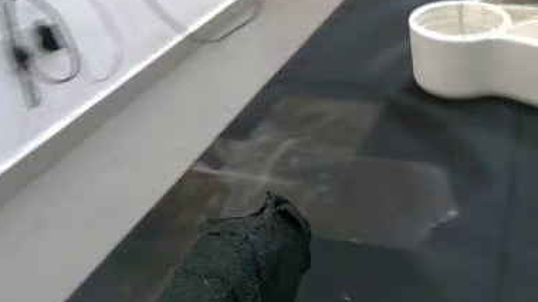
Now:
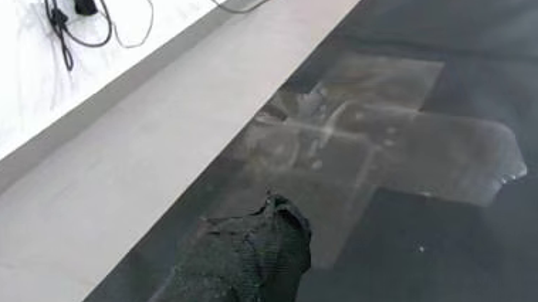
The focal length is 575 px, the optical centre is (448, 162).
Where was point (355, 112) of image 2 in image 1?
[291, 158]
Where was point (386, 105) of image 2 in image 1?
[323, 150]
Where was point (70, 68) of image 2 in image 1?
[36, 105]
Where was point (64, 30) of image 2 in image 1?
[30, 66]
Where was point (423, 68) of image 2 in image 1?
[362, 110]
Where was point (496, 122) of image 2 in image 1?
[428, 164]
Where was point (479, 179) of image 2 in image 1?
[409, 223]
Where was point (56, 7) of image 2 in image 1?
[20, 44]
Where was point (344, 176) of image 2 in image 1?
hidden
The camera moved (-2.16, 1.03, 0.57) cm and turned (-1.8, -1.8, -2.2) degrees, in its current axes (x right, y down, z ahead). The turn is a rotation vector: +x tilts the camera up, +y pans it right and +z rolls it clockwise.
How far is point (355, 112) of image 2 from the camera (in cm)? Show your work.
Match in image 1: (291, 158)
Lens distortion: small
Without the rotation = (291, 158) rotated by (1.8, 1.8, 2.2) degrees = (311, 134)
Parallax in x = 311 − 355 = -44 px
Pixels from centre = 311 − 448 = -137 px
Depth = (focal length × move right − pixels from centre × move ahead) ÷ parallax = (575 × (-2.16) − (-137) × 0.57) ÷ (-44) = (-1242 − (-78.09)) ÷ (-44) = -1163.91 ÷ (-44) = 26.5 cm
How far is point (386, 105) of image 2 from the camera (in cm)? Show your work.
Match in image 1: (323, 150)
Lens distortion: small
Without the rotation = (323, 150) rotated by (1.8, 1.8, 2.2) degrees = (343, 128)
Parallax in x = 343 − 386 = -43 px
Pixels from centre = 343 − 448 = -105 px
Depth = (focal length × move right − pixels from centre × move ahead) ÷ parallax = (575 × (-2.16) − (-105) × 0.57) ÷ (-43) = (-1242 − (-59.85)) ÷ (-43) = -1182.15 ÷ (-43) = 27.5 cm
